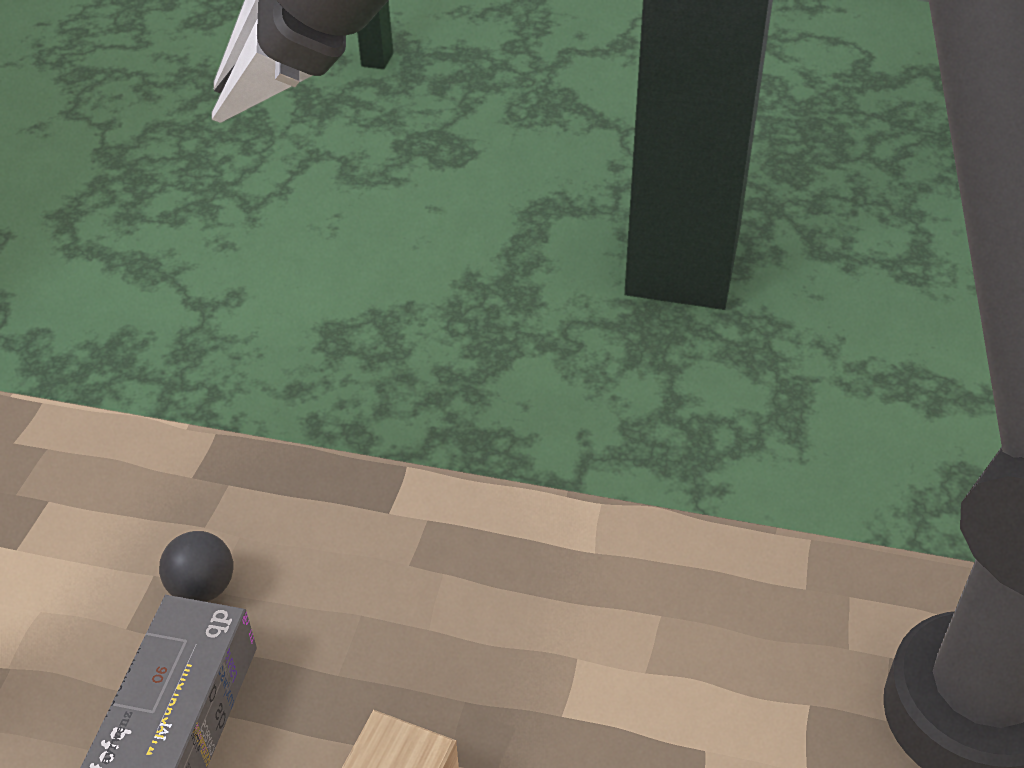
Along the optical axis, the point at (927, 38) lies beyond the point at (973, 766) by 75.2 inches.
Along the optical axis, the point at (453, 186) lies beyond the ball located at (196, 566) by 59.8 inches.
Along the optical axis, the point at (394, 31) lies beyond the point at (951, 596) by 73.2 inches.
